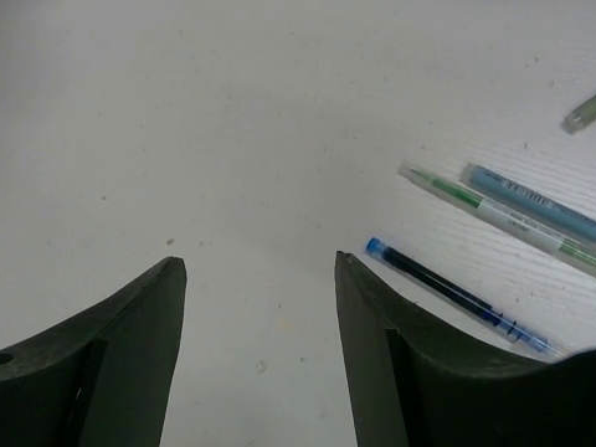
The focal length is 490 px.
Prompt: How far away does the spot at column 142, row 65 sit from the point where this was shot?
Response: Approximately 38.9 cm.

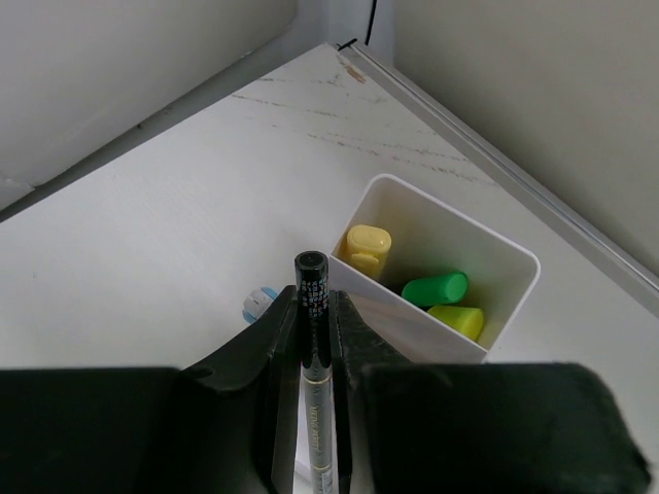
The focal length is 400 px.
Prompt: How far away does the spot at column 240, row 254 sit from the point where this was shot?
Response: Approximately 33.3 cm.

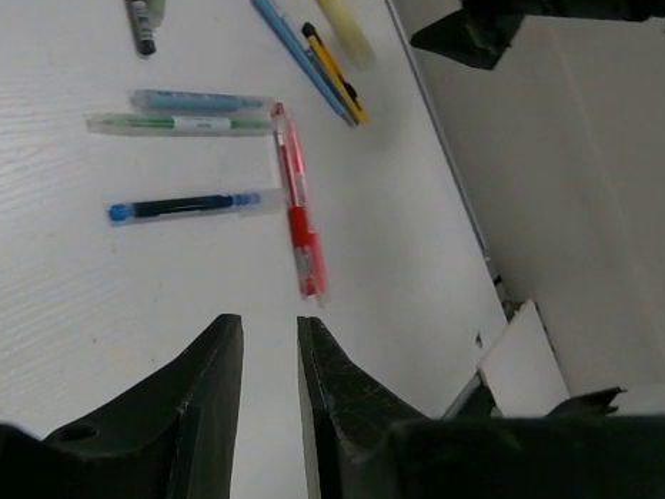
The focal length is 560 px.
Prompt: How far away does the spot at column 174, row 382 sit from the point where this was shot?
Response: Approximately 9.3 cm.

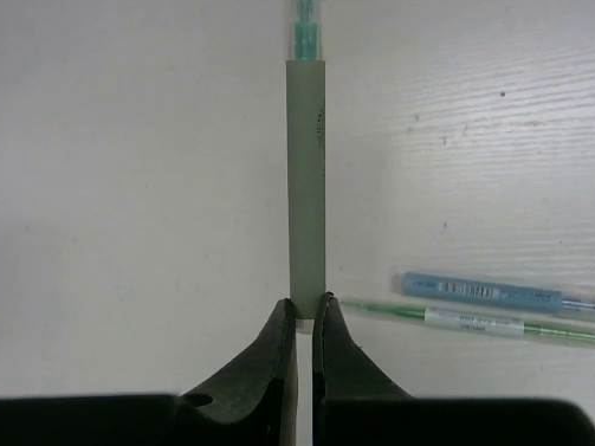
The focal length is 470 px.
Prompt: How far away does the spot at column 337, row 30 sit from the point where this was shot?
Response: Approximately 26.2 cm.

